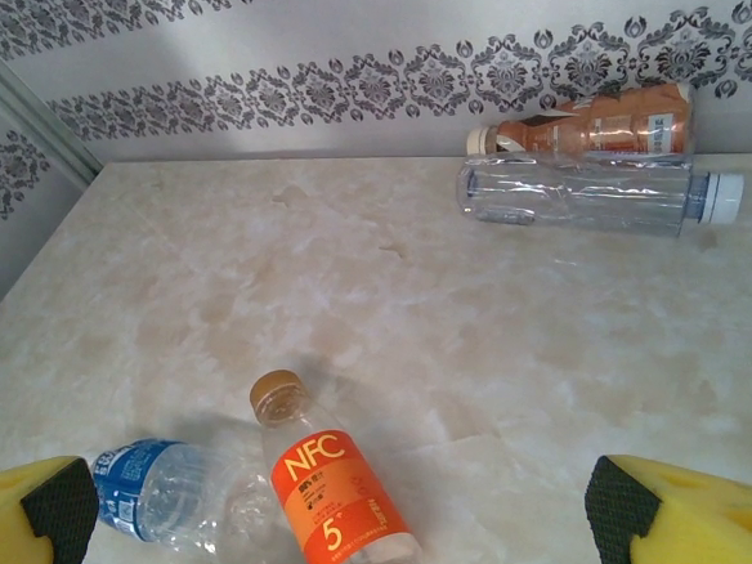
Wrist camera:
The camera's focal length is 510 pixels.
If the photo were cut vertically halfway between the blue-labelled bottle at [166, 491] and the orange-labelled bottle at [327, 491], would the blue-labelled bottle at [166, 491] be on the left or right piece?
Left.
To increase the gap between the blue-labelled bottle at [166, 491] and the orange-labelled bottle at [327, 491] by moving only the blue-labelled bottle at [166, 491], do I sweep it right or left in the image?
Left.
